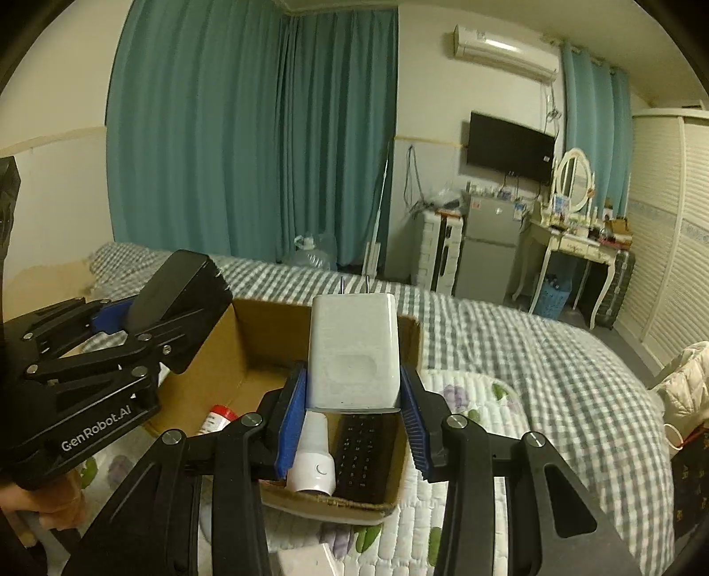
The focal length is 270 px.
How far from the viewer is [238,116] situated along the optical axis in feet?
4.344

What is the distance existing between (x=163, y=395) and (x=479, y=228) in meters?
1.832

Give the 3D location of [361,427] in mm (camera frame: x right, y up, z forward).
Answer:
(8, -138, 268)

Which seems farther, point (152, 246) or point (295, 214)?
point (295, 214)

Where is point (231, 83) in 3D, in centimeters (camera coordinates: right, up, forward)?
(-73.4, 127.9, 113.8)

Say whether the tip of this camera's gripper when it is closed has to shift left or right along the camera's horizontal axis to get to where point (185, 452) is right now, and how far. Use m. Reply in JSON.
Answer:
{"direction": "left", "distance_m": 0.051}

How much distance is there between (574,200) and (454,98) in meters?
1.256

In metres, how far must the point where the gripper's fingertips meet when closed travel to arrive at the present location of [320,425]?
0.170

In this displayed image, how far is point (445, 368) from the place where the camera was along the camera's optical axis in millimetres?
355

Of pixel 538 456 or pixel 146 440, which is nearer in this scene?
pixel 538 456

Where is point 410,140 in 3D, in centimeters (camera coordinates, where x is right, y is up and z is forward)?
(42.6, 120.2, 181.4)

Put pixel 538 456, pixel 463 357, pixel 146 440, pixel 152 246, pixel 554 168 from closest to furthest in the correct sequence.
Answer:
pixel 538 456 < pixel 146 440 < pixel 463 357 < pixel 152 246 < pixel 554 168

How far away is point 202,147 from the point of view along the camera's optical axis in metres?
1.110

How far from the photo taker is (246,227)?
1737 millimetres

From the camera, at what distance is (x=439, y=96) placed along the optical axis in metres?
1.598

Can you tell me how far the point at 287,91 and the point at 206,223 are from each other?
136.4 cm

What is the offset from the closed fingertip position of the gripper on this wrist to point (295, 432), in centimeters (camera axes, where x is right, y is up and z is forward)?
(-2.1, -1.0, -4.5)

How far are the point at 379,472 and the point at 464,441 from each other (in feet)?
0.666

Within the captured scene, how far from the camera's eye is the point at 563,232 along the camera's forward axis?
1.439 metres

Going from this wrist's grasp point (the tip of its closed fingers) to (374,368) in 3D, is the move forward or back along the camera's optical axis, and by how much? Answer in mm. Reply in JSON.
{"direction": "back", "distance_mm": 23}

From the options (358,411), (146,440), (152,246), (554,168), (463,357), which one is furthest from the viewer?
(554,168)

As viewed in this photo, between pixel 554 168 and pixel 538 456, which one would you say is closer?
pixel 538 456

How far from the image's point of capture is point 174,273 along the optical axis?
0.450 ft

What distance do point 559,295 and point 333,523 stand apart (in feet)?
6.851

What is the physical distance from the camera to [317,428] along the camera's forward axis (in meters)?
0.259

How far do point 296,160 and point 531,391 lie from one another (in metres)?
2.275

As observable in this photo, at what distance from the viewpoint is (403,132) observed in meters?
1.802
